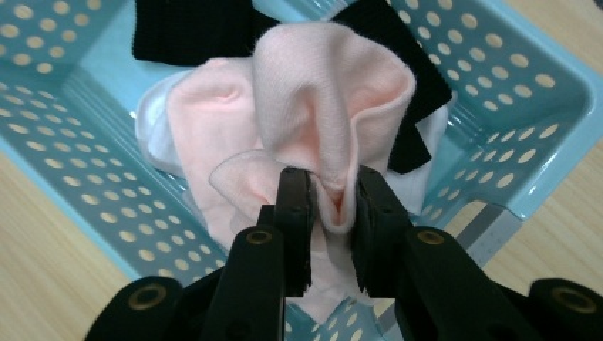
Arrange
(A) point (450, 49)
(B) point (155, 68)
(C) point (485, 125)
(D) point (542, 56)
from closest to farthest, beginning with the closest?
(D) point (542, 56), (A) point (450, 49), (C) point (485, 125), (B) point (155, 68)

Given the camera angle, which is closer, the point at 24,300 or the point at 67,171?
the point at 67,171

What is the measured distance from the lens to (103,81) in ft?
0.79

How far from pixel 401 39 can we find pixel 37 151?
0.687 feet

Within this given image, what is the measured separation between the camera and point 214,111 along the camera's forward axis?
18.4 centimetres

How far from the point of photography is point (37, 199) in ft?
0.82

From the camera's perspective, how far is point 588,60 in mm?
204

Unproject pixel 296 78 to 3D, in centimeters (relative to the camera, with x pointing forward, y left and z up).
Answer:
(8.2, 0.1, 2.4)

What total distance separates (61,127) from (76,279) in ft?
0.41

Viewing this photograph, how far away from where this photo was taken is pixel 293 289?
79mm

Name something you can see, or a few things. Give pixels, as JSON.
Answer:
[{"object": "pink cloth", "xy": [320, 107]}]

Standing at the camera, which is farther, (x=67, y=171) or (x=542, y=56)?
(x=67, y=171)

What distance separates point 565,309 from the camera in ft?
0.18

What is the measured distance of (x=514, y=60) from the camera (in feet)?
0.48

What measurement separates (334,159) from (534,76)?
122 millimetres

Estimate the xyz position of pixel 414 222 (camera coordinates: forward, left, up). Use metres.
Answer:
(0.195, -0.072, -0.033)

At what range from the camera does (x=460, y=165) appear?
0.667 ft

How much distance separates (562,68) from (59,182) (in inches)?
9.76
